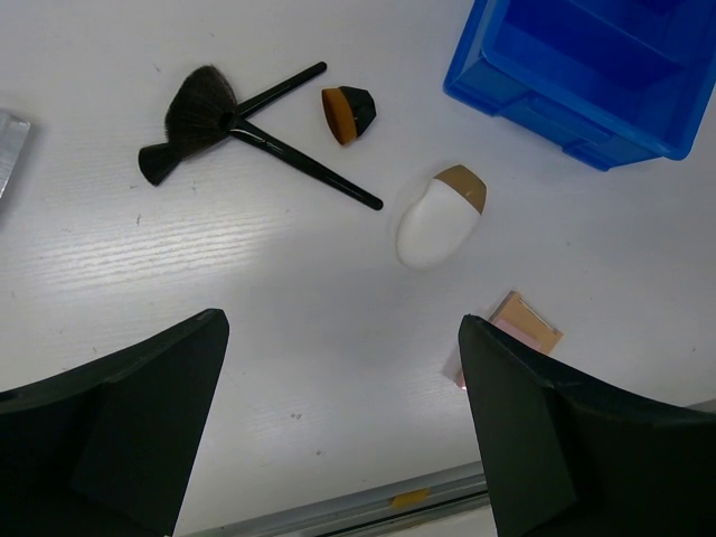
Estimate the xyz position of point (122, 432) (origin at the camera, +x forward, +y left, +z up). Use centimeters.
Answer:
(8.7, 4.7, -3.2)

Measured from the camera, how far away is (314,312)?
0.38m

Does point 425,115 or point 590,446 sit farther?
point 425,115

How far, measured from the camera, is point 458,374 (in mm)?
414

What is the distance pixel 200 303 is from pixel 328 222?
127 millimetres

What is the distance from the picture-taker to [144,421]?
0.10 meters

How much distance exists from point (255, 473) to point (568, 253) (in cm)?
35.9

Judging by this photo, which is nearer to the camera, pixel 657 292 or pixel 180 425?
pixel 180 425

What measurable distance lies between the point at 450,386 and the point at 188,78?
13.54 inches

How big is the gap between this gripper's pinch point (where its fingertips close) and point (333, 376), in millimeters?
253

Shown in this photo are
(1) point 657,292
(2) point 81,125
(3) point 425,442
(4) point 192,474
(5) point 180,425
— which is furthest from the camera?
(1) point 657,292

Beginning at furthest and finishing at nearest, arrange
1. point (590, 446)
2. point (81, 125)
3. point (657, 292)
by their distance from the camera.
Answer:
point (657, 292)
point (81, 125)
point (590, 446)

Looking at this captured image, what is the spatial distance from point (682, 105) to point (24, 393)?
47.3 cm

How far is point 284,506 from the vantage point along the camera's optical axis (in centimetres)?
38.8

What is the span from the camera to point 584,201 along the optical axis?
0.43m

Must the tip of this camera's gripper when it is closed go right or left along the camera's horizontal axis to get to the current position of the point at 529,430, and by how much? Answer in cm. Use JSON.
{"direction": "right", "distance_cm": 4.0}

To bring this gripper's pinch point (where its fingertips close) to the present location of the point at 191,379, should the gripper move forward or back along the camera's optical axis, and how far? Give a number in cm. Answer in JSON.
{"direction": "back", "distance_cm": 2.8}

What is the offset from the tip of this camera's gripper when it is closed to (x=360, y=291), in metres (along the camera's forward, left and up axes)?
(0.242, -0.008, 0.000)

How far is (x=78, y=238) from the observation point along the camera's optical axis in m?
0.34

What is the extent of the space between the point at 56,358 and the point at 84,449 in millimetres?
333

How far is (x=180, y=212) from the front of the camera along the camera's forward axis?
358 millimetres

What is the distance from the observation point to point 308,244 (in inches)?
14.96

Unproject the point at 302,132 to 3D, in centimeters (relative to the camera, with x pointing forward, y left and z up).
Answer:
(37.4, 4.7, 11.9)

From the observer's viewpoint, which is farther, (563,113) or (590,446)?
(563,113)

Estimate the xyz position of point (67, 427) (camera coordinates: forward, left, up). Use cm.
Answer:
(7.1, 4.7, -2.5)

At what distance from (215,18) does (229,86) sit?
6.2cm

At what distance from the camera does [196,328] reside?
0.412 ft
